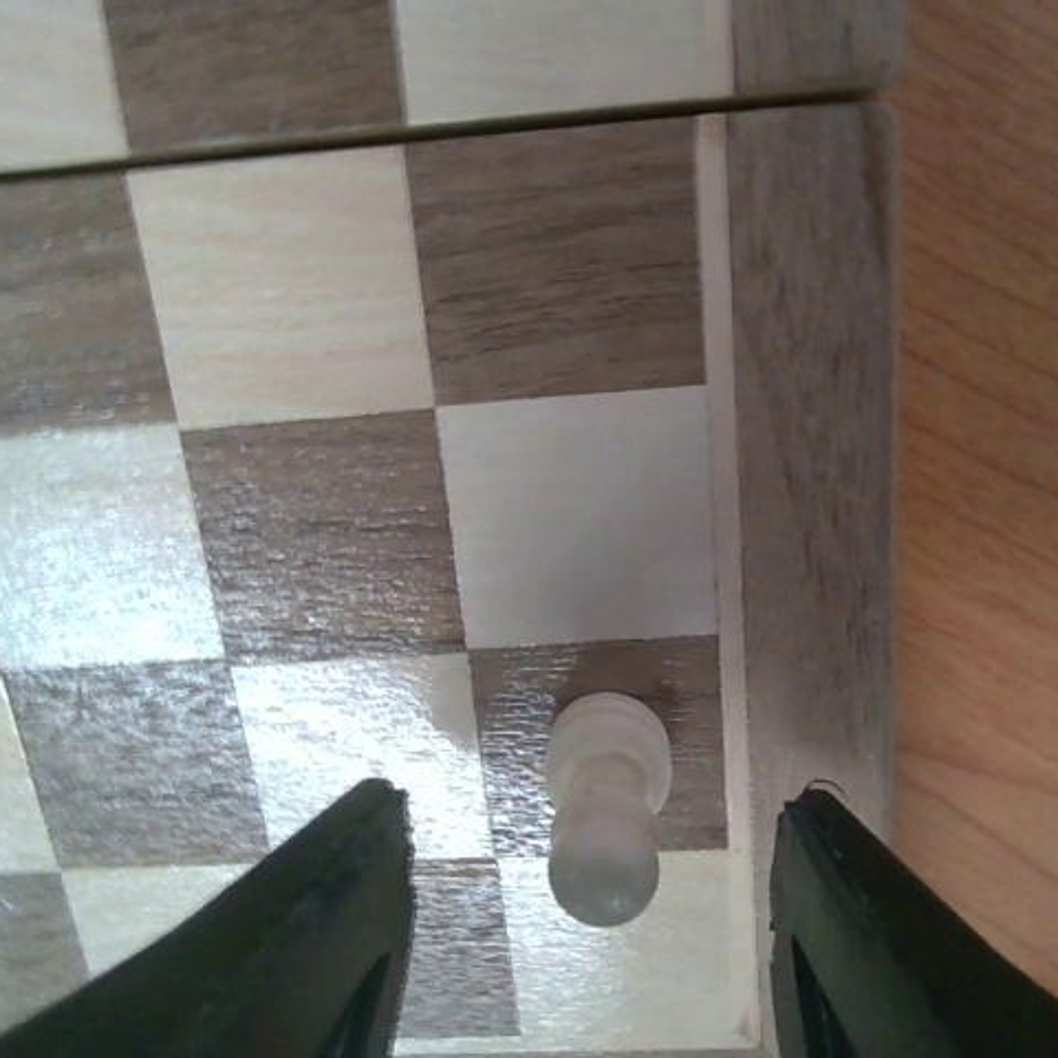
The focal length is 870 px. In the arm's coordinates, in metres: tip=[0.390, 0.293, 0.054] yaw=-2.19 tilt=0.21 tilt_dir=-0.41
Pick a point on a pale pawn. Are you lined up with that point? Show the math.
Pale pawn: at (607, 772)
Spot straight below the gripper: (601, 833)
Offset right in the image ≈ 0.001 m
Offset up in the image ≈ 0.008 m
Image right, in the arm's axes = (cos(yaw), sin(yaw)) = (cos(-2.19), sin(-2.19)) = (-0.580, -0.814)
Image up, in the arm's axes = (-sin(yaw), cos(yaw)) = (0.814, -0.580)
Move = offset right × image right + offset up × image up = 0.001 × (-0.580, -0.814) + 0.008 × (0.814, -0.580) = (0.006, -0.005) m
Goal = tip + move = (0.390, 0.293) + (0.006, -0.005) = (0.396, 0.288) m
Length of the move = √(0.006² + (-0.005)²) = 0.008 m
Lined up (within 0.02 m)? 0.008 < 0.02, so yes
